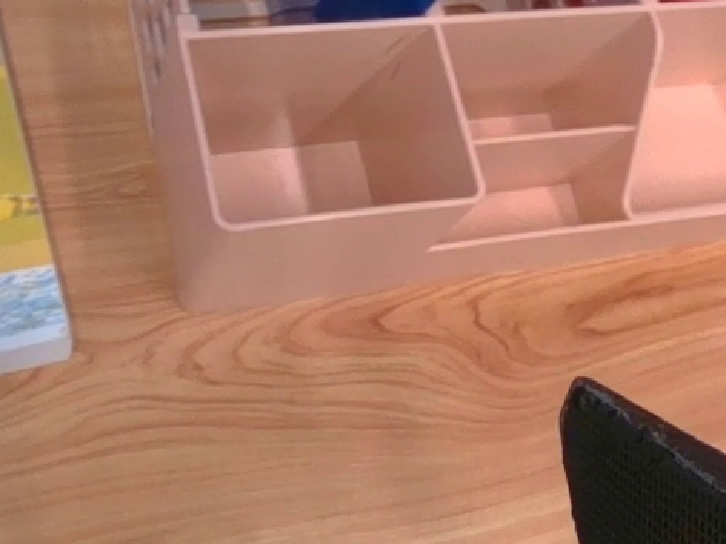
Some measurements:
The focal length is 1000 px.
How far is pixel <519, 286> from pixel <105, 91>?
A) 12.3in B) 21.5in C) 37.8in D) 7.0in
D

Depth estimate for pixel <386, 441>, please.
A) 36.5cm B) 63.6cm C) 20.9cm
A

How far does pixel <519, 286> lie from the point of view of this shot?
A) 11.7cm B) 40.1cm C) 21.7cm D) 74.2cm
B

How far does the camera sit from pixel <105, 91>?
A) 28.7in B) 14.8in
B

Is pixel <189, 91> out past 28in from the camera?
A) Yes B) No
B

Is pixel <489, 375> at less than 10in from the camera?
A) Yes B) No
B

